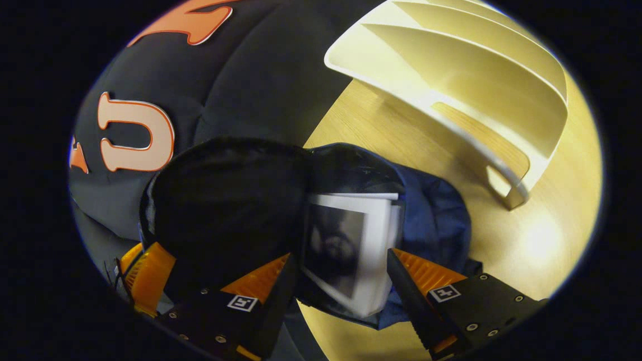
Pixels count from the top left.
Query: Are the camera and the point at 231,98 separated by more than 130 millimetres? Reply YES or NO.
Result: YES
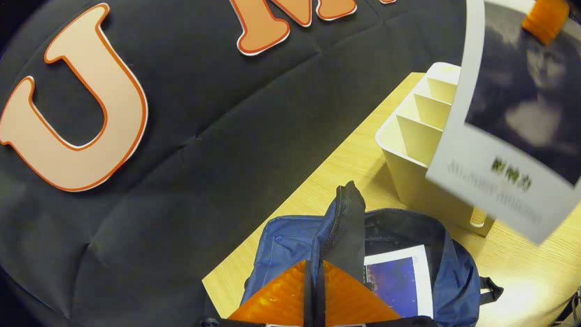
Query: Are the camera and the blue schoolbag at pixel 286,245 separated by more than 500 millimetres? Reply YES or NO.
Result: NO
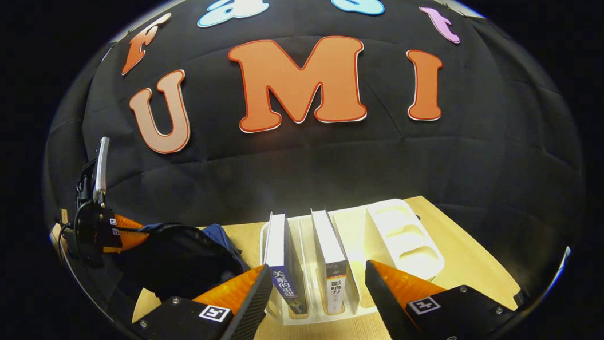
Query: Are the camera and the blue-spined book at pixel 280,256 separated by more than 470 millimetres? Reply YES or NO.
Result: NO
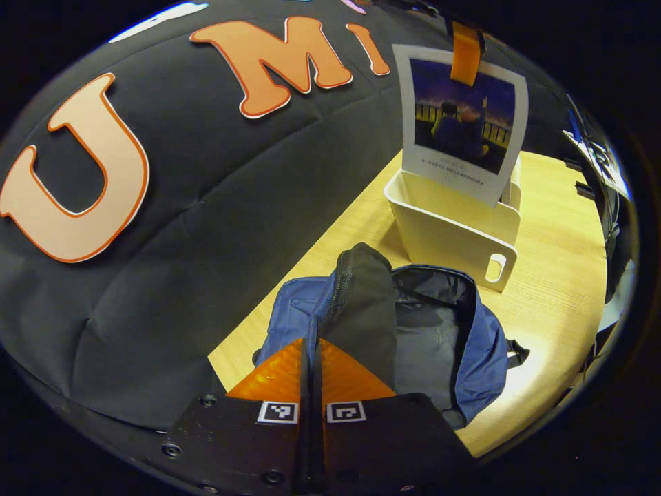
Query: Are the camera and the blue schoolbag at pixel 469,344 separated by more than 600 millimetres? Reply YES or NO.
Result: NO
